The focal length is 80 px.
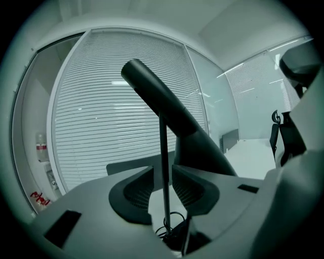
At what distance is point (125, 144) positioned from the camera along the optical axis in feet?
1.32

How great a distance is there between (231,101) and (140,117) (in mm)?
1775

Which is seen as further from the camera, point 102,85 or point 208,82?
point 208,82

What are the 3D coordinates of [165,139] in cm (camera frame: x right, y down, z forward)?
(0.3, 1.6, 11.2)

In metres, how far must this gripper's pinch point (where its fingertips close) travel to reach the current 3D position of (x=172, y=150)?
0.41

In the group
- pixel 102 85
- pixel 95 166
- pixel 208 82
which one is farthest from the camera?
pixel 208 82

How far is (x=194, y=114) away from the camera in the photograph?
25.52 inches

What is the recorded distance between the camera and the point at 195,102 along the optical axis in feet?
2.23

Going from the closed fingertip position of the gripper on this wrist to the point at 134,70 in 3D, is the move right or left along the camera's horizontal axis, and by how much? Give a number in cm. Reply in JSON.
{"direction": "left", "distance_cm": 5.1}

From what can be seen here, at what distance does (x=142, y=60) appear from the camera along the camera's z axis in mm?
490

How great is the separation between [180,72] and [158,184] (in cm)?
96.9

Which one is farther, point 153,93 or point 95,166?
point 95,166

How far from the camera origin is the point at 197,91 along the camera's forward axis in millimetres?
711

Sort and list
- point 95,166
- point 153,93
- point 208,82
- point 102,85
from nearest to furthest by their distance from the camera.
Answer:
1. point 153,93
2. point 95,166
3. point 102,85
4. point 208,82

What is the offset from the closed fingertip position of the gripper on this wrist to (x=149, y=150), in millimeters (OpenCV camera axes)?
(-92, 76, 347)

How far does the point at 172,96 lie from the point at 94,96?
49.8 cm

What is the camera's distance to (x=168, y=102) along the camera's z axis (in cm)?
10.3

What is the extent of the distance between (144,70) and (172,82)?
592 millimetres

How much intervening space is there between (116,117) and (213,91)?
1.14 meters

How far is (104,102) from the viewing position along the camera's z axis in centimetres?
36.8

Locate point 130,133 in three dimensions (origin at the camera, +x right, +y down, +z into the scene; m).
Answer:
(-0.187, 0.028, 0.420)

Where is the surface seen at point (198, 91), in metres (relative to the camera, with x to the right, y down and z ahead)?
(0.376, -0.396, 0.722)

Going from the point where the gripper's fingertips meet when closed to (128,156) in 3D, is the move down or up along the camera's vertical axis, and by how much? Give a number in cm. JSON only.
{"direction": "down", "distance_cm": 10.4}

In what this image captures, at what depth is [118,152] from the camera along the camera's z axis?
1.243 ft

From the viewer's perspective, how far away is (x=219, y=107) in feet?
2.87

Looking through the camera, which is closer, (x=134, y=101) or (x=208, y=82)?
(x=134, y=101)

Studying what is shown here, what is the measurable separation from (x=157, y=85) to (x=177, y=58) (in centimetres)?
92.8
